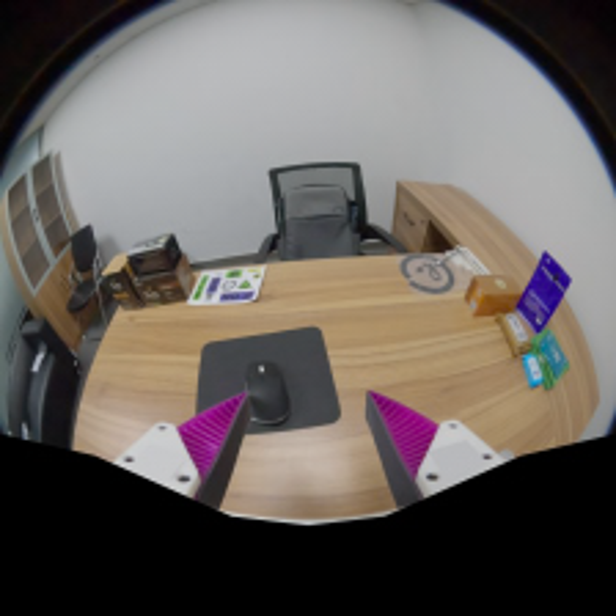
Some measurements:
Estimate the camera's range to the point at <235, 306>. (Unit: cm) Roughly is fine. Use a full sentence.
The point at <235, 306> is at a depth of 56 centimetres.
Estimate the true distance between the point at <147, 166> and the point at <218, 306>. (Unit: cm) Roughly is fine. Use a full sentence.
In the real scene, the point at <147, 166> and the point at <218, 306> are separated by 158 centimetres, point to point.
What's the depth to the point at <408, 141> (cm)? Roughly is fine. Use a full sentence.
The distance between the lens and the point at <408, 141> is 126 centimetres.
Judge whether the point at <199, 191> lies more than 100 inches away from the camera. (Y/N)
N.
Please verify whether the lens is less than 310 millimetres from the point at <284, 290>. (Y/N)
N.
